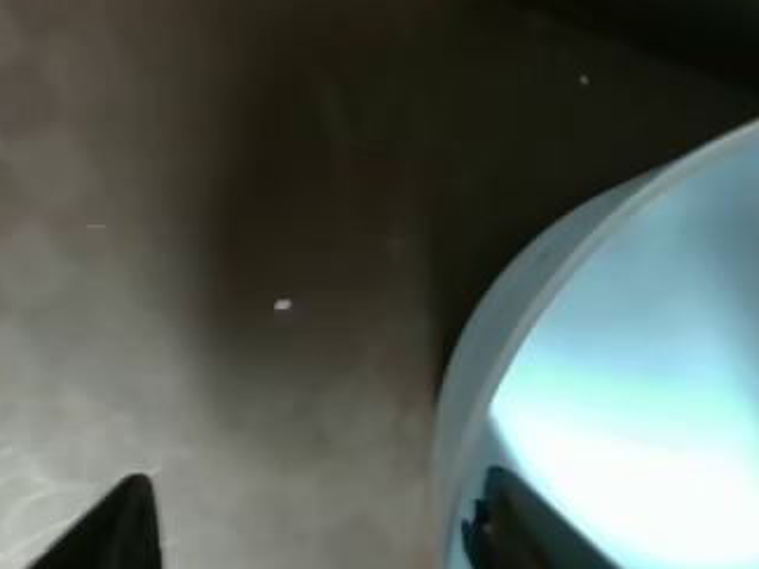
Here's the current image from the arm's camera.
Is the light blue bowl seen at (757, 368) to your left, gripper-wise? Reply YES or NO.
NO

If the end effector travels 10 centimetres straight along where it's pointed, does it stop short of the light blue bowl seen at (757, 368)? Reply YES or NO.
NO

